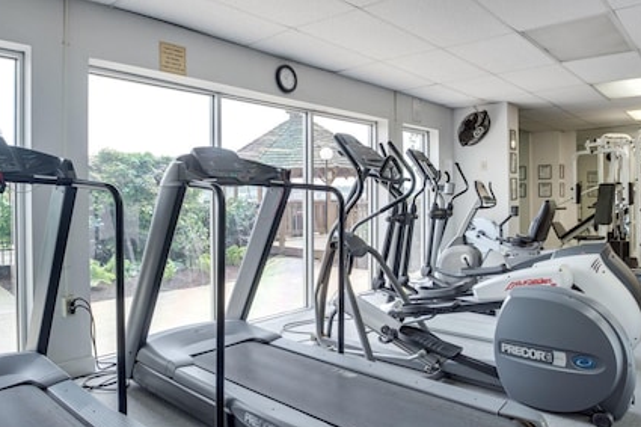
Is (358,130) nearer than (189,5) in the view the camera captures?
No

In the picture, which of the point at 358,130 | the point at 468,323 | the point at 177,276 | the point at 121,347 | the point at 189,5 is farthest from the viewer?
the point at 358,130

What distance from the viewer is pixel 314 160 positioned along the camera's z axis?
5198 mm

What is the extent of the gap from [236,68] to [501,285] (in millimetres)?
2580

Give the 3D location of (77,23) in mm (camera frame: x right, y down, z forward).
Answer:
(-1558, -1220, 2902)

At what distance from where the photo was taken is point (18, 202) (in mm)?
2826

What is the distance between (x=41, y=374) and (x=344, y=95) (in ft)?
12.9

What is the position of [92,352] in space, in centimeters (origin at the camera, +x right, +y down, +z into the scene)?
(-150, 91, 304)

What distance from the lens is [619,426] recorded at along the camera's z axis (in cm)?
268

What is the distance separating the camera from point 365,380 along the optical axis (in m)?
2.53

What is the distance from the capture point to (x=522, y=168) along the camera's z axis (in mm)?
9978

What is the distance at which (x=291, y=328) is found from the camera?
422cm

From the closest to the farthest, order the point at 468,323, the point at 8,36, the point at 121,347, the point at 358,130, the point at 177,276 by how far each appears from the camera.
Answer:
the point at 121,347 < the point at 8,36 < the point at 177,276 < the point at 468,323 < the point at 358,130

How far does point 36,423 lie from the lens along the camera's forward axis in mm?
1865

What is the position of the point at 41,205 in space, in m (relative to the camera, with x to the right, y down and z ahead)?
(-1.71, -0.05, 2.77)

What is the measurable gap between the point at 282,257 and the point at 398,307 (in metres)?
1.69

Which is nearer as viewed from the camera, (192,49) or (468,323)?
(192,49)

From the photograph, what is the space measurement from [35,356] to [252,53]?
287 centimetres

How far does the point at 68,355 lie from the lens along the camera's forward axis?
2912mm

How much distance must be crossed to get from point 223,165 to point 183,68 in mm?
1389

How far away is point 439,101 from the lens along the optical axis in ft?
22.0

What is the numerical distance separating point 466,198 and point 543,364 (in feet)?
15.7
